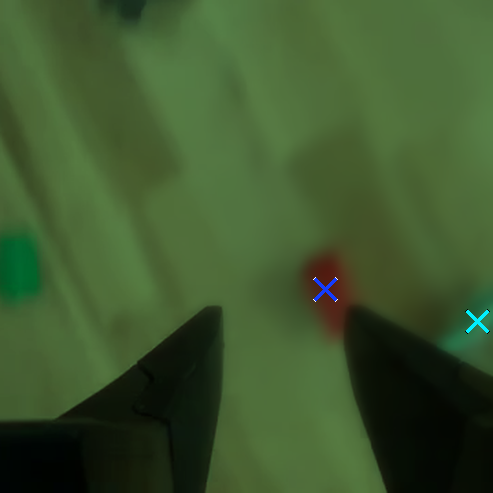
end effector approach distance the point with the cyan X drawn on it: 6.9 cm
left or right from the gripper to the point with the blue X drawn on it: right
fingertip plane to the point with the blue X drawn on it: 7.9 cm
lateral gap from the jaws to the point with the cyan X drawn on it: 8.7 cm right
